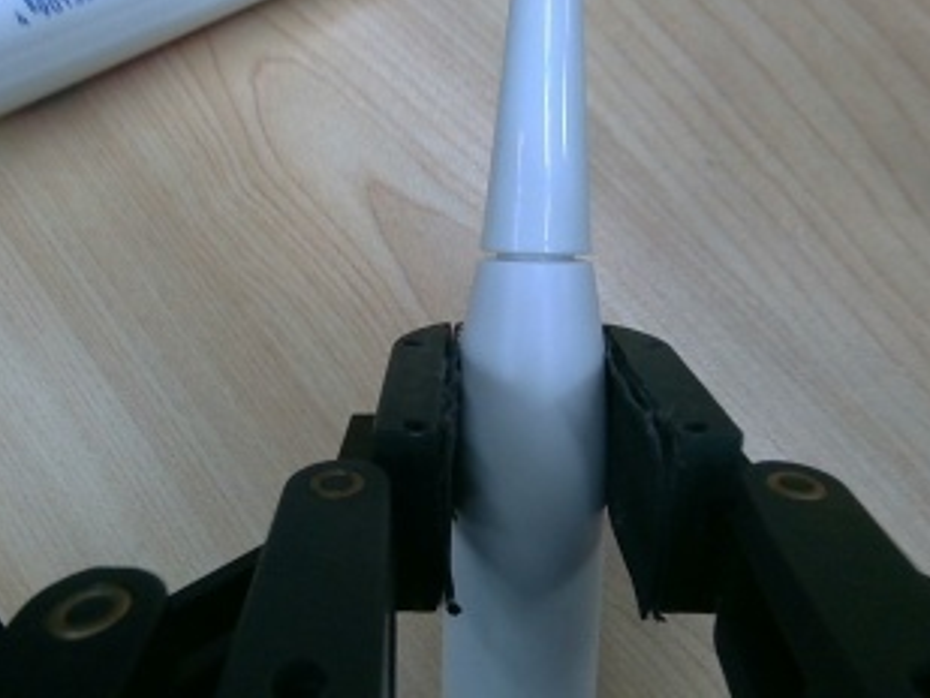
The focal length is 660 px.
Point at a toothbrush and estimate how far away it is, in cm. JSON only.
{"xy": [519, 639], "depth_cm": 9.5}
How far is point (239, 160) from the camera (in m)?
0.15
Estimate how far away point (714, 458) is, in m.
0.07
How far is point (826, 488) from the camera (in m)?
0.07
